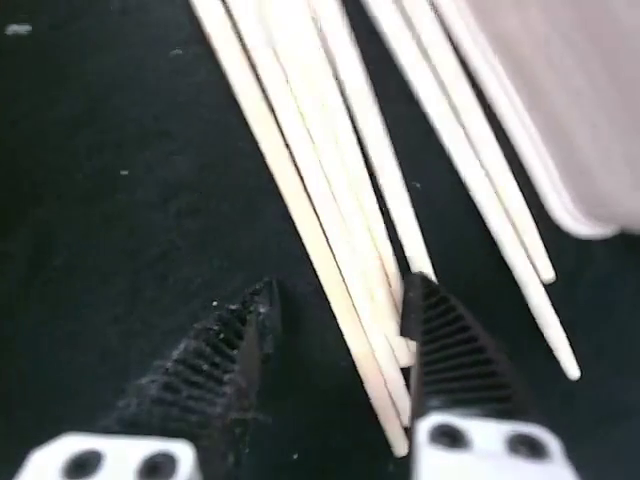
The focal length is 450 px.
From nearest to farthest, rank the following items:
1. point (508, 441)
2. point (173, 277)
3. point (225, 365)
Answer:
point (508, 441), point (225, 365), point (173, 277)

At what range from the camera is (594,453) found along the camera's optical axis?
0.506 feet

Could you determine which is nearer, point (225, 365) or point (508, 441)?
point (508, 441)

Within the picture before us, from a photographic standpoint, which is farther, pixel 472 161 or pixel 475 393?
pixel 472 161

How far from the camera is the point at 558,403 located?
14.9 centimetres

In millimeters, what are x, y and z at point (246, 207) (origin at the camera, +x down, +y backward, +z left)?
(-7, -123, 18)

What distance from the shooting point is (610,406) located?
152mm

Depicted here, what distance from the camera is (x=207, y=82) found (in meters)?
0.12

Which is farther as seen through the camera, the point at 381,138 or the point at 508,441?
the point at 381,138

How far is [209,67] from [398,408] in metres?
0.11

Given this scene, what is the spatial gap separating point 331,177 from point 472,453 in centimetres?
7.6

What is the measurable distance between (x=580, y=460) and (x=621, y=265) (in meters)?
0.07

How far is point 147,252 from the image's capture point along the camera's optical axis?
0.12 meters

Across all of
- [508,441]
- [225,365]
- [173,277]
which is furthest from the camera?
[173,277]

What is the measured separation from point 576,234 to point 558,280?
15 mm

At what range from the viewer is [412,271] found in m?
0.14

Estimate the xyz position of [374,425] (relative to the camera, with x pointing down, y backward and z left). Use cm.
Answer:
(6.0, -14.1, -1.9)

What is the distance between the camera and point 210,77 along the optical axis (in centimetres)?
11.7

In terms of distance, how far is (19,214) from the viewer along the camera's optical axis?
0.11 metres

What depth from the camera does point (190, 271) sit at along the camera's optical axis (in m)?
0.12

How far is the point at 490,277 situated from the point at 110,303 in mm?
110

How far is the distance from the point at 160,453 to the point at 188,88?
8.4 centimetres

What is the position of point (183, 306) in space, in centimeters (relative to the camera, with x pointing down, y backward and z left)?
(2.0, -12.5, 3.6)
